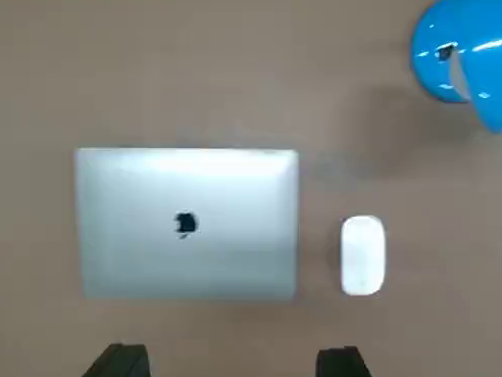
### The dark logo is the target. Which way does the white mouse have to move in the image to reach it, right or left?
left

### Do you think the white mouse is too wide for the gripper fingers if they open to 14cm?
nope

